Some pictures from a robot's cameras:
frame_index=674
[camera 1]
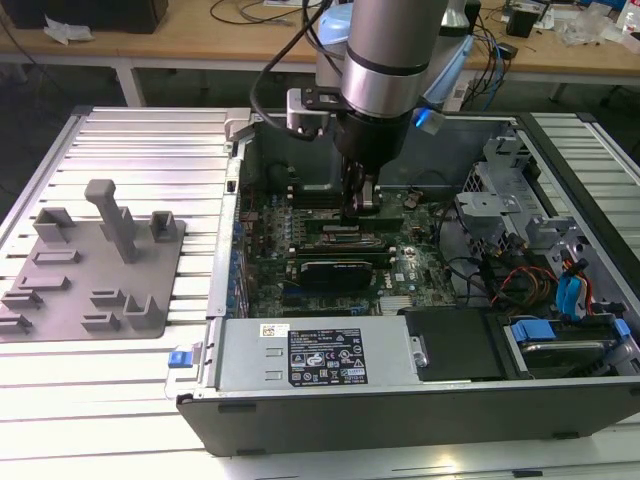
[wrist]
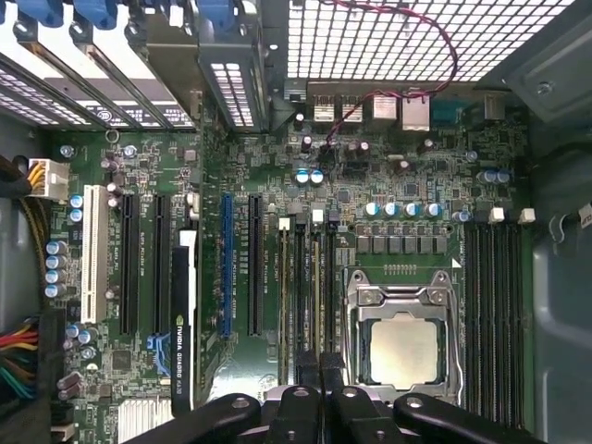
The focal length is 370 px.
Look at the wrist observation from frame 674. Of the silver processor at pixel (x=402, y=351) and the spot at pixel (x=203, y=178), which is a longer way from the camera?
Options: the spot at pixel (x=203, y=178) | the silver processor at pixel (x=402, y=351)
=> the silver processor at pixel (x=402, y=351)
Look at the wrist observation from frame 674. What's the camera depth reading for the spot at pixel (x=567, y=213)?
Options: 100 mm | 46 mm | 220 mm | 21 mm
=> 220 mm
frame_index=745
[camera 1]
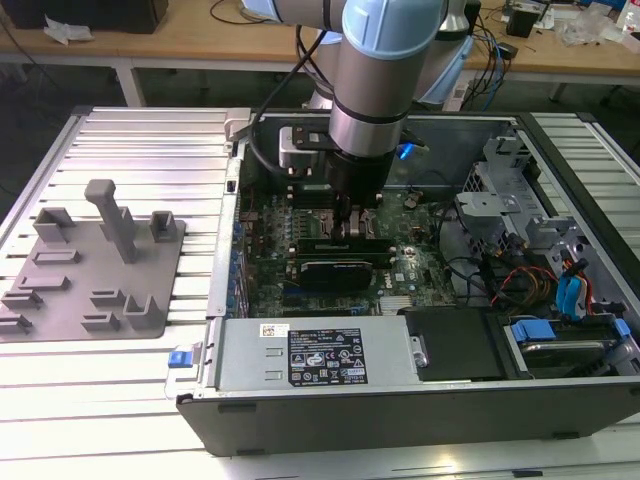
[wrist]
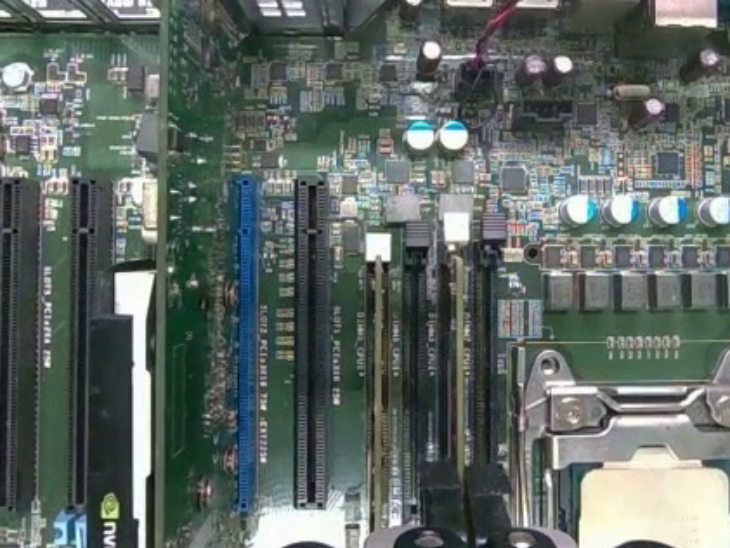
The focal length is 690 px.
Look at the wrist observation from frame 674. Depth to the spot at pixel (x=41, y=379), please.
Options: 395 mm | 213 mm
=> 213 mm
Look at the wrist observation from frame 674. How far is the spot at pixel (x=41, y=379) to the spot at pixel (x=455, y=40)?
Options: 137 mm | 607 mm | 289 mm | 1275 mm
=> 289 mm
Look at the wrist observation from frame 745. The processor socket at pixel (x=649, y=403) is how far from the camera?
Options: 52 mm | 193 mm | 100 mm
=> 193 mm
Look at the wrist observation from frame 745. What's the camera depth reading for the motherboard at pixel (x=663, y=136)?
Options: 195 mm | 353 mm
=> 195 mm
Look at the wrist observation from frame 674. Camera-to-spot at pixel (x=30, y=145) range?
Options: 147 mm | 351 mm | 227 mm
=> 227 mm
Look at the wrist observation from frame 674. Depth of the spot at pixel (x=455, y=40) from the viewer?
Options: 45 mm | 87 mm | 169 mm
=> 169 mm
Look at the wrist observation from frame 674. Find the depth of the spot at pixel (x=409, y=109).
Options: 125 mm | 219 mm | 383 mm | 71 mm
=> 219 mm
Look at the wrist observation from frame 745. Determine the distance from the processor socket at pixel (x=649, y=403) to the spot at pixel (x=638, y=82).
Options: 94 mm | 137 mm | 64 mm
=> 94 mm
